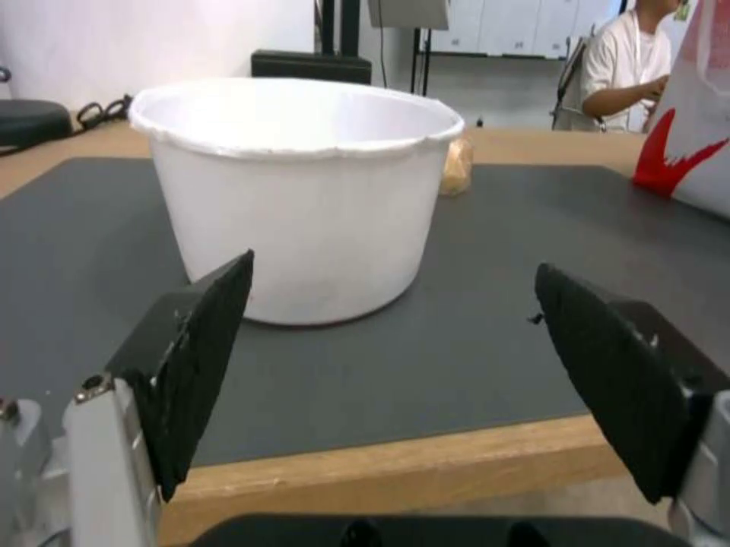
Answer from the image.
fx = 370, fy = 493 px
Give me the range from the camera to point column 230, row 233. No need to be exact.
0.21 m.
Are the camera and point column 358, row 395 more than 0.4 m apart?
No.
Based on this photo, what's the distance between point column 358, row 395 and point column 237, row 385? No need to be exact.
Around 0.07 m, point to point.
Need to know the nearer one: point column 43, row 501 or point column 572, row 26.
Should be point column 43, row 501.
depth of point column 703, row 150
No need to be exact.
Close to 0.44 m.
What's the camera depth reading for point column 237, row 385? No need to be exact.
Somewhere near 0.20 m.
